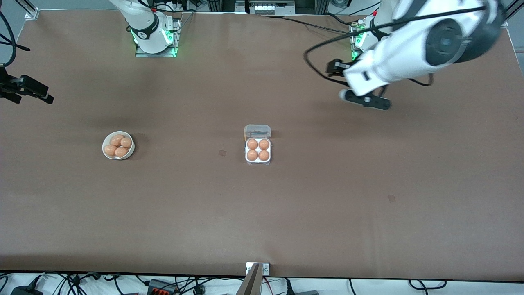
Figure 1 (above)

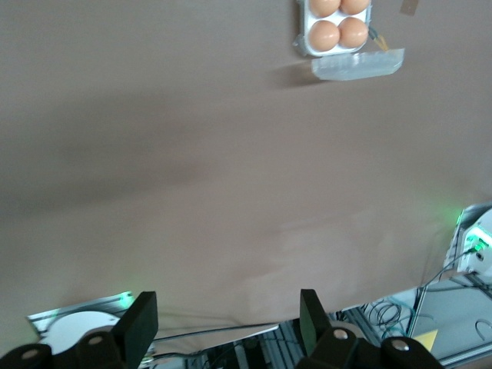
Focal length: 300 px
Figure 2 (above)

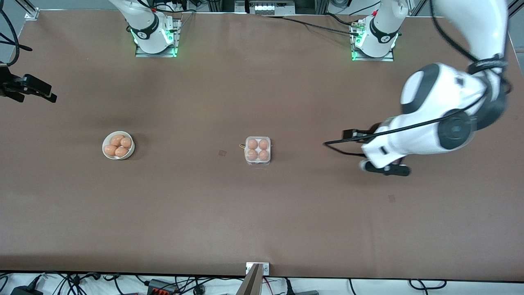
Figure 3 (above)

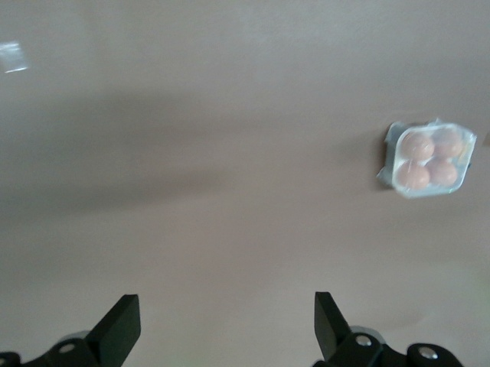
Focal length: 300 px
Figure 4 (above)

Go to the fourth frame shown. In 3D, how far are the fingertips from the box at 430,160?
414 mm
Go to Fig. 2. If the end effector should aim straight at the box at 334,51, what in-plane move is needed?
140 mm to the right, then 243 mm up
